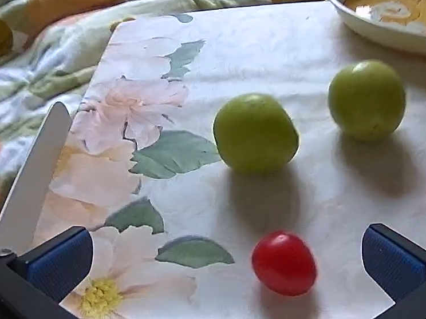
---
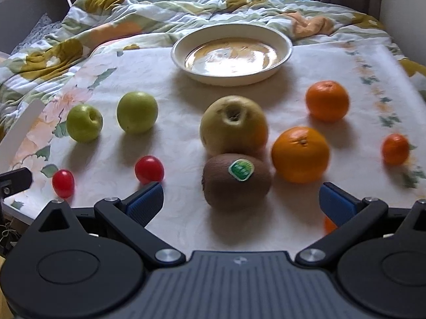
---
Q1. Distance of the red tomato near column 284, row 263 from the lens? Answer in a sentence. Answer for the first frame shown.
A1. Measured from the camera, the red tomato near column 284, row 263 is 193 millimetres away.

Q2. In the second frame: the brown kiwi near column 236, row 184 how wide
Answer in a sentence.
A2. The brown kiwi near column 236, row 184 measures 60 millimetres across.

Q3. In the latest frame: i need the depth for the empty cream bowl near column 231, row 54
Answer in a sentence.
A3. The empty cream bowl near column 231, row 54 sits 407 millimetres from the camera.

